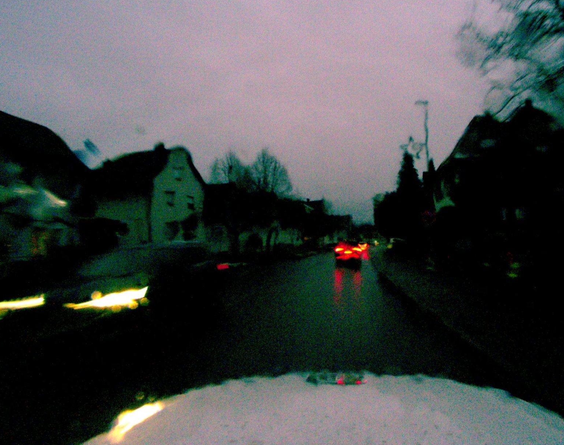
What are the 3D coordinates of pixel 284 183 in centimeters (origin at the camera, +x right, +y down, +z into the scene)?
(52, -422, 3984)

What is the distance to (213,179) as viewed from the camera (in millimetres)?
30828

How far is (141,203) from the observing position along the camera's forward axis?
32.5m

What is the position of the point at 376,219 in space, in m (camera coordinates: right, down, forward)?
(11.73, -0.29, 42.07)

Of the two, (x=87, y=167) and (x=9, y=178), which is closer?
(x=9, y=178)

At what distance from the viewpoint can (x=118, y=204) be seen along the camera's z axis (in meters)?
33.3

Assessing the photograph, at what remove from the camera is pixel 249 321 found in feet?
22.9

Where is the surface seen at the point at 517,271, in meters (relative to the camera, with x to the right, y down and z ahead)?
(5.37, 1.10, 7.36)

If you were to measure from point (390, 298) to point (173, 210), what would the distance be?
28.4m

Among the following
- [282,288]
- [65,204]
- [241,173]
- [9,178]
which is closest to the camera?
[282,288]

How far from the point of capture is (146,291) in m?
5.76

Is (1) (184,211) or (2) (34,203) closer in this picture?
(2) (34,203)

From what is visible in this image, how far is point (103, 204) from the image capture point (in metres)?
33.8

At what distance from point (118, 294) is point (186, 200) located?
105 ft

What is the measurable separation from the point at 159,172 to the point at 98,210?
21.0 feet

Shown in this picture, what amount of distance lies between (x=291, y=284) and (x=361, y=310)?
205 inches

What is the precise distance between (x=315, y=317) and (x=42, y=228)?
18.3 m

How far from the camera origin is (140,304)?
5744mm

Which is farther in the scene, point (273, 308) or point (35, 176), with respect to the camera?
point (35, 176)

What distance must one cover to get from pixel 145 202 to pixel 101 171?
6180 mm

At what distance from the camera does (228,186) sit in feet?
97.8

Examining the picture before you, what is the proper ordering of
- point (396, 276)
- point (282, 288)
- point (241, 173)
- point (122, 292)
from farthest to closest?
point (241, 173) > point (396, 276) > point (282, 288) > point (122, 292)

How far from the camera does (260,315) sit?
749cm
